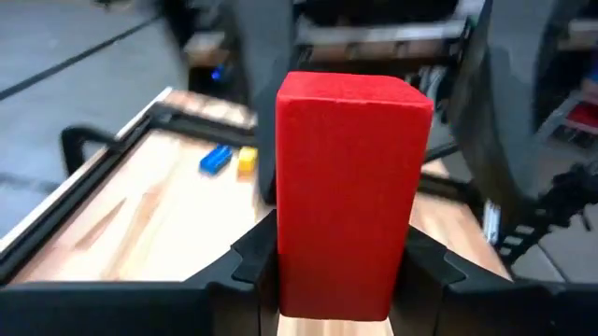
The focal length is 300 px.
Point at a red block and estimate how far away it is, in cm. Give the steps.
Location: (350, 187)
Edge pixels: (277, 193), (413, 201)
Apparent size = sqrt((413 - 277)^2 + (201 - 193)^2) = 136 px
Actual size: about 3.1 cm
Depth = focal length * actual size / apparent size = 300 * 3.1 / 136 = 6.8 cm
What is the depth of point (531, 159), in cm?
8.7
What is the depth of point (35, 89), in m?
2.009
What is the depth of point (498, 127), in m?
0.094
